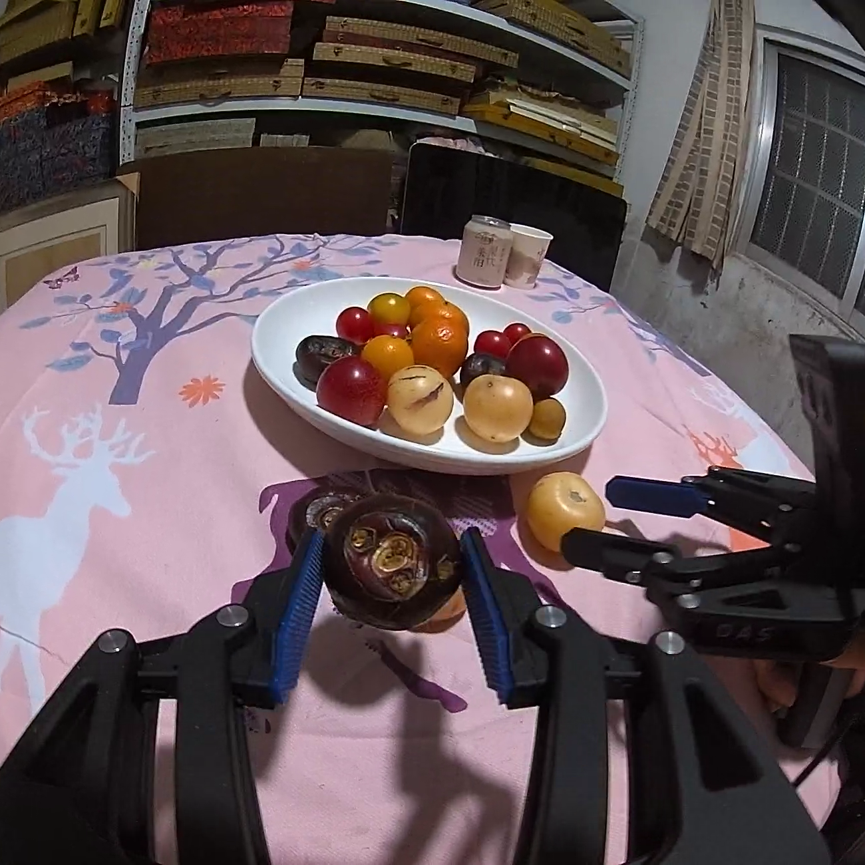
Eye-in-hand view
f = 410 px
Query: How far from the pink deer-print cloth seen at [105, 466] is the dark fruit seen at [390, 559]? (in centimeters)
Result: About 18.7 cm apart.
Query: Please report the distance between the lens and the dark fruit seen at [390, 559]. (in centimeters)
Result: It's about 10.5 cm away.
Query: Give your best guess for how wide the dark fruit seen at [390, 559] is. (in centimeters)
Result: 3.8 cm, roughly.
Query: If I'm looking through this camera, how far away is the paper cup? (in centimeters)
Result: Its depth is about 48.1 cm.
Query: Report the depth value at the can. (in centimeters)
Result: 45.7 cm.
